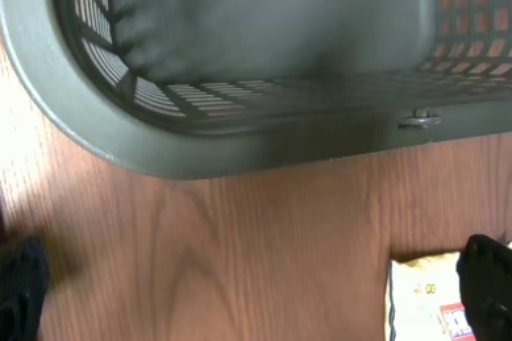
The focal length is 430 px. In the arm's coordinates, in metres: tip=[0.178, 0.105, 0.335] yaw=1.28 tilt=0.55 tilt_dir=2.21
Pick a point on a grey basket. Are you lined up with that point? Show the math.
Grey basket: at (256, 25)
Where the gripper would land: (176, 188)
Error right in the picture ≈ 0.123 m
Error up in the picture ≈ 0.110 m
Picture right, in the arm's axes = (cos(yaw), sin(yaw)) = (cos(1.28), sin(1.28)) = (0.287, 0.958)
Picture up, in the arm's axes = (-sin(yaw), cos(yaw)) = (-0.958, 0.287)
Move = error right * picture right + error up * picture up = 0.123 * (0.287, 0.958) + 0.110 * (-0.958, 0.287) = (-0.070, 0.149) m
Target = tip + move = (0.178, 0.105) + (-0.070, 0.149) = (0.108, 0.254) m
Distance to move = sqrt((-0.070)^2 + 0.149^2) = 0.165 m
Lined up (within 0.02 m)? 0.165 >= 0.02, so no
